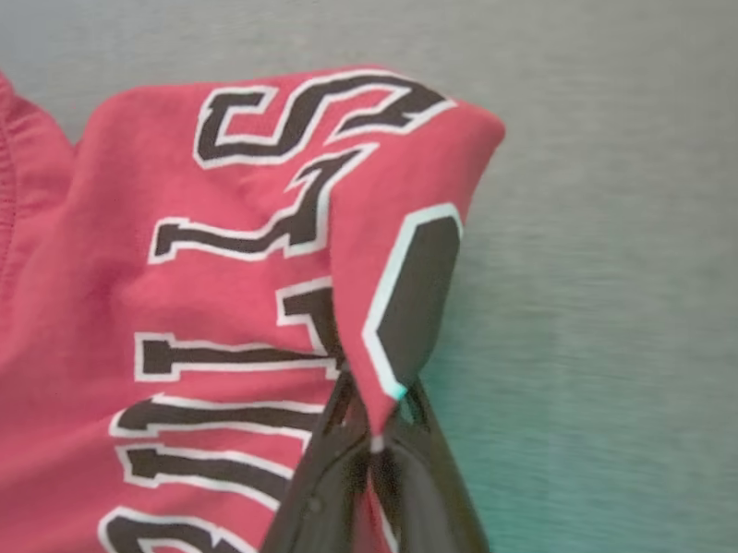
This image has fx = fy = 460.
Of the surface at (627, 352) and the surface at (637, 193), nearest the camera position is the surface at (627, 352).
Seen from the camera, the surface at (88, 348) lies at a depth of 12.0 centimetres.
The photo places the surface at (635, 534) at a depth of 11.6 centimetres.
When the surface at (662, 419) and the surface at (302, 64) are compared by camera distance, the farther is the surface at (302, 64).
